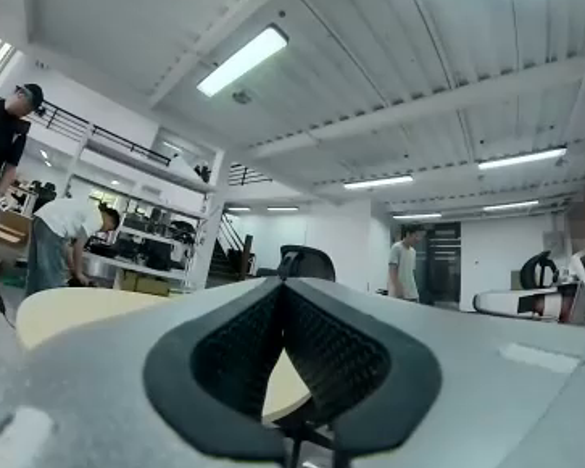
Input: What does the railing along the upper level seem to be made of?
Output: Metal
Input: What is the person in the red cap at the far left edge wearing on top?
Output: A dark top, but the cap is black, not red
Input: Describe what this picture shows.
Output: A wide-angle view of a white workshop-like room with people, shelves and tables, with a dark gripper-like object close to the camera.
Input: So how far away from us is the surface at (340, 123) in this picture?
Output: 2.85 m.
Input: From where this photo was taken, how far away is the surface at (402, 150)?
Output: 3.41 m.
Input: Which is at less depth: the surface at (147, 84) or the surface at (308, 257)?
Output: The surface at (308, 257).
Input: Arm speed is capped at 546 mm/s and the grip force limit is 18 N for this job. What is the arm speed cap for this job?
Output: The arm speed is capped at 546 mm/s.
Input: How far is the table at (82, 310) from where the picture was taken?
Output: 0.72 m.
